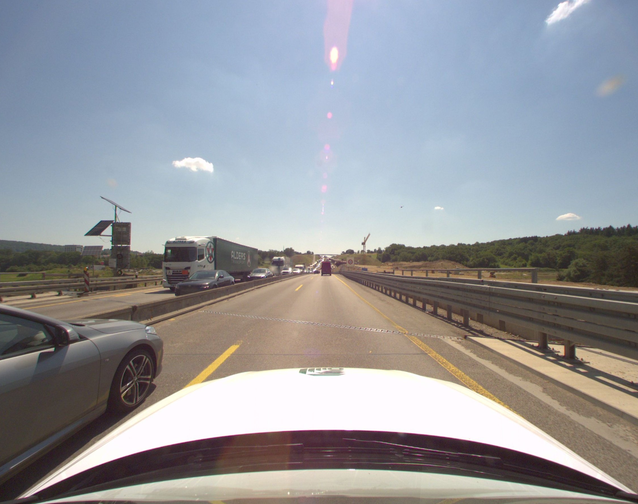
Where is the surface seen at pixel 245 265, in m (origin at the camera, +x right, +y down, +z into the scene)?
(-7.78, 1.49, 28.73)

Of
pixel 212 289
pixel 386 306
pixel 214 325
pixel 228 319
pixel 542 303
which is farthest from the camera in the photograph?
pixel 212 289

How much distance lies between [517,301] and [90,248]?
87.0ft

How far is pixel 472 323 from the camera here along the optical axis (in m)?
7.38

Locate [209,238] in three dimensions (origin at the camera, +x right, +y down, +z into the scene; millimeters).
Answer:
(-8189, -1006, 20522)

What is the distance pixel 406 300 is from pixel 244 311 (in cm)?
700

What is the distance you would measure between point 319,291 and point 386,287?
4117 mm

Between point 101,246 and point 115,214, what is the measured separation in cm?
379

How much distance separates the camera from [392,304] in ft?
36.8

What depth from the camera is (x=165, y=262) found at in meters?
18.2

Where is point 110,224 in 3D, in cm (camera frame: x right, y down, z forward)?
(-1526, -198, 2006)

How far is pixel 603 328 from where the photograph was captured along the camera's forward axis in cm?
338

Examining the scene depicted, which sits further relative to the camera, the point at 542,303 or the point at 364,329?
the point at 364,329

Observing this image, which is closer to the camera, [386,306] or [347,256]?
[386,306]

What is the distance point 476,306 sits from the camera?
6232mm

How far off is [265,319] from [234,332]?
161 cm

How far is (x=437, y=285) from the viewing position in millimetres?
8558

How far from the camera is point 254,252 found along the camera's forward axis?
1290 inches

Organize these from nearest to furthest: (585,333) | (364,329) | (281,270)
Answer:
(585,333) → (364,329) → (281,270)

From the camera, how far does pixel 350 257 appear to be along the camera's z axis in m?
43.1

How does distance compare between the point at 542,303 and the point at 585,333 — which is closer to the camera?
the point at 585,333

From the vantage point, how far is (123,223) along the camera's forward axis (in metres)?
20.2

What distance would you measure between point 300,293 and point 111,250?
15098 mm
